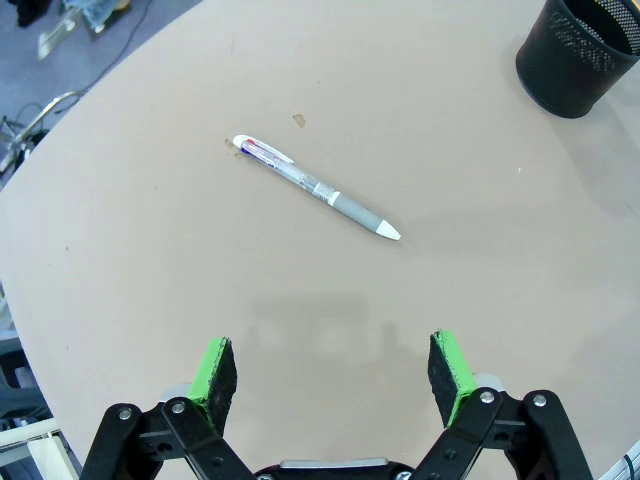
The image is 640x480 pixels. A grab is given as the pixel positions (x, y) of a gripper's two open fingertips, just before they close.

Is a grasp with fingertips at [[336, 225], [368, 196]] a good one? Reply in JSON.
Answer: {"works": true}

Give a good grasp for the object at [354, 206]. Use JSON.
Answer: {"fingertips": [[298, 213], [345, 171]]}

